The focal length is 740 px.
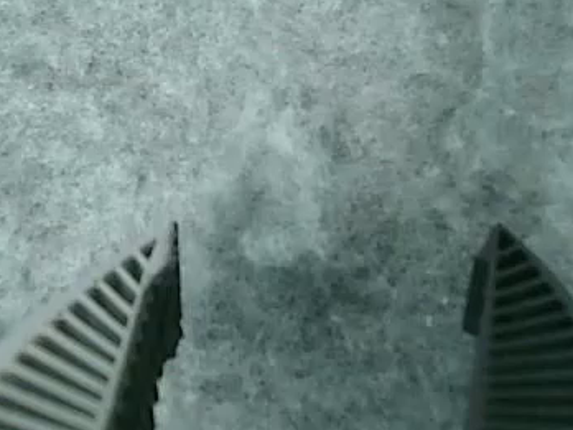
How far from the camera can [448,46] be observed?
6.01 inches

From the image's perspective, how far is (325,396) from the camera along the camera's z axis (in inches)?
5.71

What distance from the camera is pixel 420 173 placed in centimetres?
15.0

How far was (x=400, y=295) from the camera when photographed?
147 mm

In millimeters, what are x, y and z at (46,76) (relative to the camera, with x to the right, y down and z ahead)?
(-50, -29, 153)

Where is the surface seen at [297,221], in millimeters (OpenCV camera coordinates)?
(2, 1, 149)

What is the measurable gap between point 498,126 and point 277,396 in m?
0.069

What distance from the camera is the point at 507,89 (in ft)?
0.497

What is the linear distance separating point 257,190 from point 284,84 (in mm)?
23

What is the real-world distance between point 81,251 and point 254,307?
0.036 metres

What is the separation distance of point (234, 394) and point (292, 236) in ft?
0.105

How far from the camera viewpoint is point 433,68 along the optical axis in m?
0.152

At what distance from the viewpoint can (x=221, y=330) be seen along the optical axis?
147 millimetres

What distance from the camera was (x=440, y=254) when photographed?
147 millimetres

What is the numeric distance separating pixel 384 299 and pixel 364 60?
0.049 meters

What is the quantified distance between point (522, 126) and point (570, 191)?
0.016 meters

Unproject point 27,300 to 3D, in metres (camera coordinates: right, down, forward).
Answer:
(-0.051, 0.017, 0.147)

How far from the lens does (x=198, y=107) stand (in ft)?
0.497
